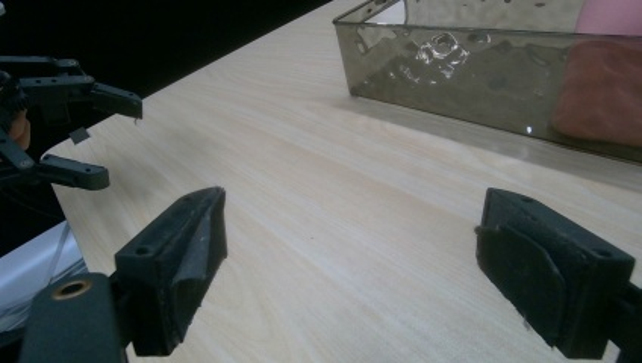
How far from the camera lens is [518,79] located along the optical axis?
0.217 m

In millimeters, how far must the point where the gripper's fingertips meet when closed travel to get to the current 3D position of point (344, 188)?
136

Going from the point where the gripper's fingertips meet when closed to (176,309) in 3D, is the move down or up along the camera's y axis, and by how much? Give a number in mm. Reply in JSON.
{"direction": "down", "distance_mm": 20}

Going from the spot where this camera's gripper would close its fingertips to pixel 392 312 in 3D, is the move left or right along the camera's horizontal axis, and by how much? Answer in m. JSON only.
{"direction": "right", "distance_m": 0.029}

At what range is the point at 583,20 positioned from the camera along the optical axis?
0.613ft

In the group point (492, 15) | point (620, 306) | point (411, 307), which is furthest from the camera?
point (492, 15)

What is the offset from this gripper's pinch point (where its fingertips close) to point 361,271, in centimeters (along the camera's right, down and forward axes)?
(1.5, 4.6, 8.1)

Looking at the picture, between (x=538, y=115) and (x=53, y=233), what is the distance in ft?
6.038

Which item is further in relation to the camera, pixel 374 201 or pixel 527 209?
pixel 374 201

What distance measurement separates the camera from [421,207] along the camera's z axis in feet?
0.713

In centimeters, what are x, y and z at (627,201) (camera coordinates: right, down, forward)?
(17.4, 1.2, 18.6)

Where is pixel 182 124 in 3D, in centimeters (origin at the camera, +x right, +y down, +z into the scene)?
(-16.8, -6.9, 40.0)

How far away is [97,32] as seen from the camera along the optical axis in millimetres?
793

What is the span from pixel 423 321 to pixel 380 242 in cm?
5.4

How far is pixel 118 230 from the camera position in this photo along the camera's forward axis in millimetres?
275

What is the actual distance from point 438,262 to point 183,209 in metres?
0.150

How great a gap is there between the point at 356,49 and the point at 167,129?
248mm

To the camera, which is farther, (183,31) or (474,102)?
(183,31)

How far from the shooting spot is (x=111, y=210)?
30.0 cm

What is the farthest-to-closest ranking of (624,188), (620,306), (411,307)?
(624,188) → (411,307) → (620,306)

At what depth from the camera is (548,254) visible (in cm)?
7.2

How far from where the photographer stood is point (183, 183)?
0.304m

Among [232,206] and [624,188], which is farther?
[232,206]

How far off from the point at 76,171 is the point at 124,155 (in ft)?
0.492

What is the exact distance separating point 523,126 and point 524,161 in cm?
2.8

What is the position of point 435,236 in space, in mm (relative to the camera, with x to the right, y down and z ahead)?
(69, 34, 199)

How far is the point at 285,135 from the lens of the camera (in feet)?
1.064
